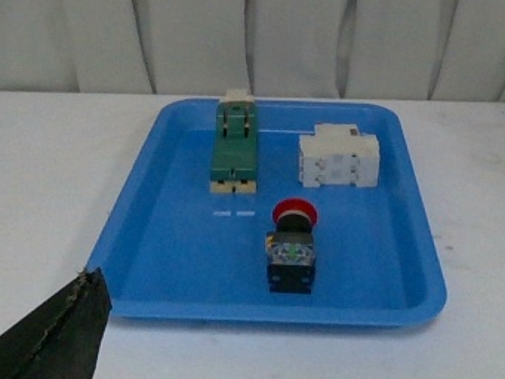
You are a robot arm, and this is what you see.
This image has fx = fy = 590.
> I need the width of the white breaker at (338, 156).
8 cm.
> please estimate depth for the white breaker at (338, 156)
59 cm.
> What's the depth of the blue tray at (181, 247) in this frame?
51 cm.
